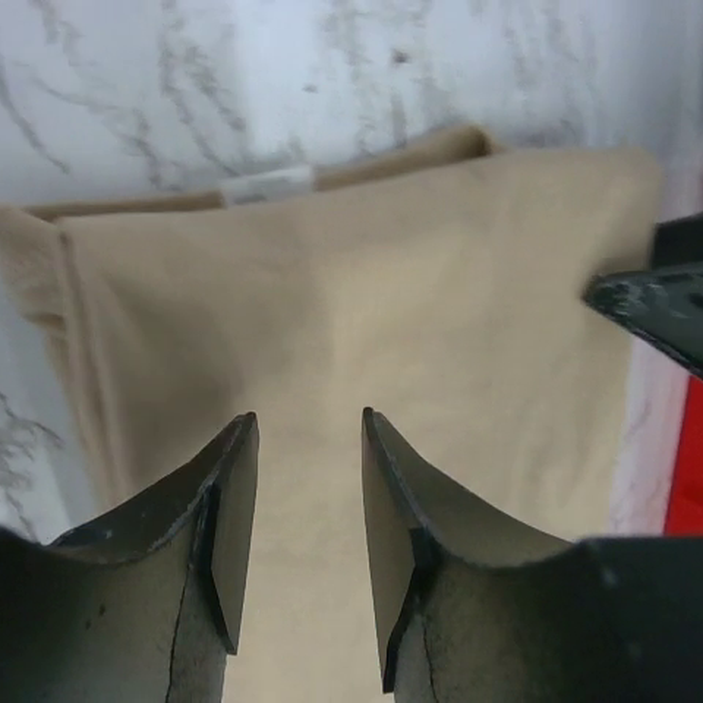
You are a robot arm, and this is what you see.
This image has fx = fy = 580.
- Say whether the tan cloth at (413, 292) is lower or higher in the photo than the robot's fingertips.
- Higher
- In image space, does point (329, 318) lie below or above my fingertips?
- Above
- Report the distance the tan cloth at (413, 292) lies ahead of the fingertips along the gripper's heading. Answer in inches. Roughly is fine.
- 2 in
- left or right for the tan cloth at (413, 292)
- Right
